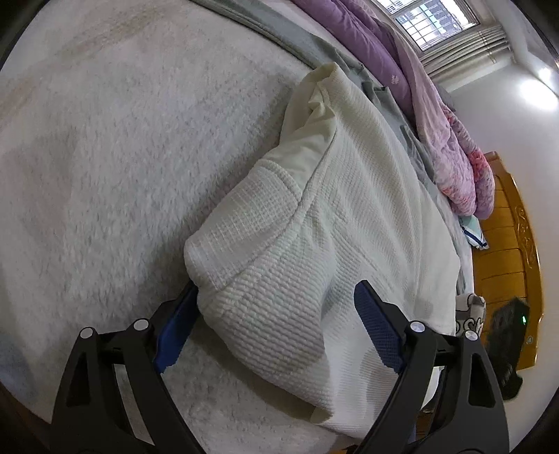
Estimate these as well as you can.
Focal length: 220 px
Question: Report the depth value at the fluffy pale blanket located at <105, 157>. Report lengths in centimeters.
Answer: ~8.2 cm.

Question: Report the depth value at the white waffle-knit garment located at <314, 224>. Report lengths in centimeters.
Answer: ~10.9 cm.

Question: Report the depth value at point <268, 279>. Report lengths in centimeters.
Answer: ~8.5 cm.

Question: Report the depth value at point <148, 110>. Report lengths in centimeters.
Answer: ~10.1 cm.

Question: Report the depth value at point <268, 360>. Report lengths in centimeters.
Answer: ~7.8 cm.

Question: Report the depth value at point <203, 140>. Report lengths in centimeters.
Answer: ~12.2 cm.

